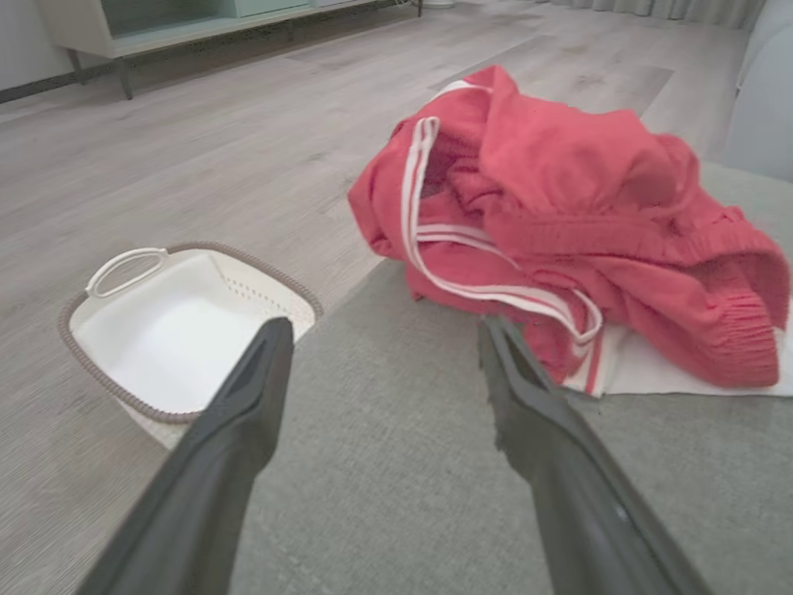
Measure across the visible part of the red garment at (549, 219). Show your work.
Physical size ≈ 20.6 cm
Edges: (397, 128), (775, 354)
Size in pixels = √((775 - 397)² + (354 - 128)²) = 440 px
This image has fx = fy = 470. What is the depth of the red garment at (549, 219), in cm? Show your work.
Depth = focal length × physical size / size in pixels = 470 × 20.6 / 440 = 22.0 cm
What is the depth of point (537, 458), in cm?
7.6
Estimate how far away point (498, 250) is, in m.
0.255
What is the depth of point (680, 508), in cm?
17.4
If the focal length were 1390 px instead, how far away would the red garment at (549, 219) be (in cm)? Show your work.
Depth = focal length × physical size / size in pixels = 1390 × 20.6 / 440 = 65.1 cm
